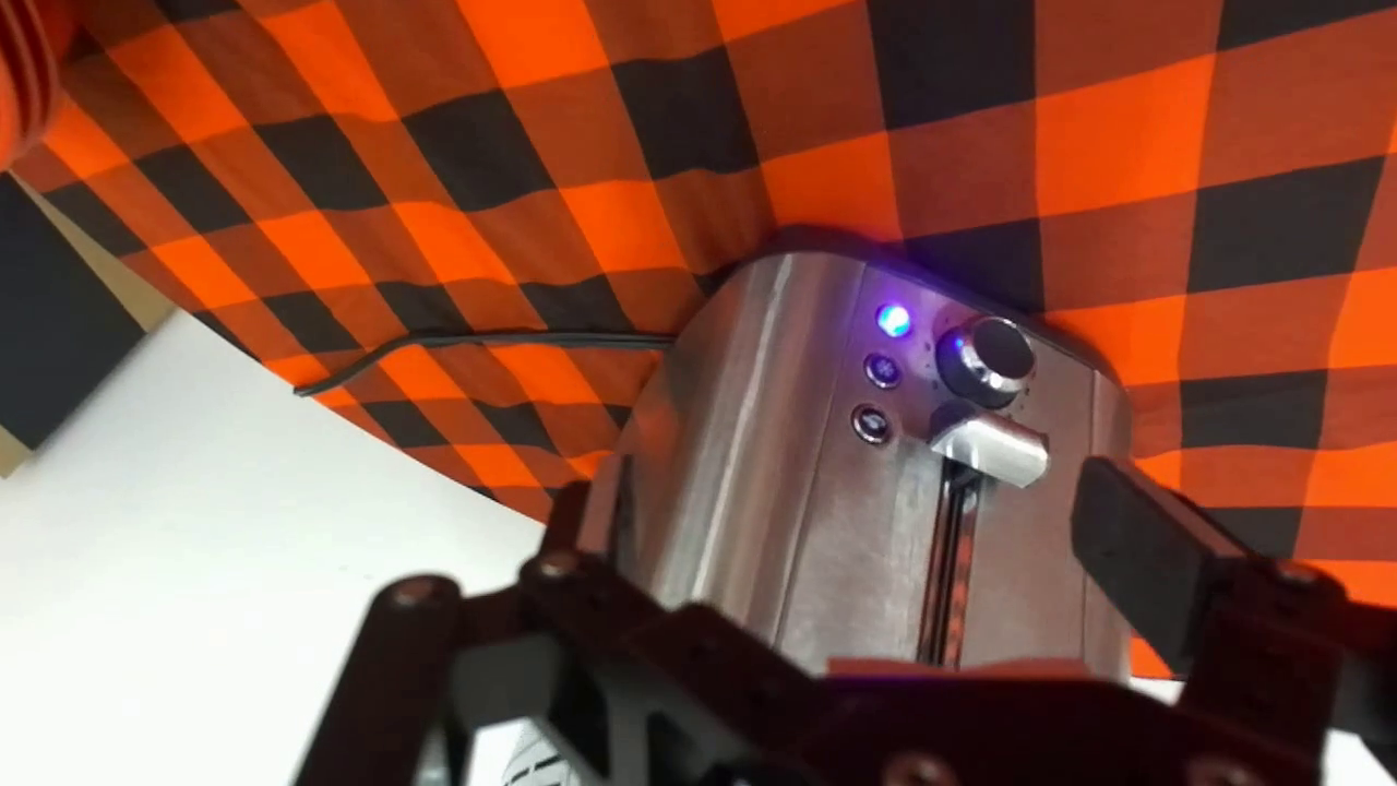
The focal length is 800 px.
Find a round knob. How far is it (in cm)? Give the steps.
Position in the image: (982, 350)
Edges: (950, 389), (1022, 335)
Size in the image = √((1022 − 950)² + (389 − 335)²) = 90 px
Real size ≈ 2.5 cm
Distance = focal length × real size / size in the image = 800 × 2.5 / 90 = 22.2 cm
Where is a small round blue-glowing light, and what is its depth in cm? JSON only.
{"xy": [895, 320], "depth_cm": 22.4}
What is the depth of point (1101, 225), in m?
0.229
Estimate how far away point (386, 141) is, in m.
0.280
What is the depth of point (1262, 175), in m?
0.206
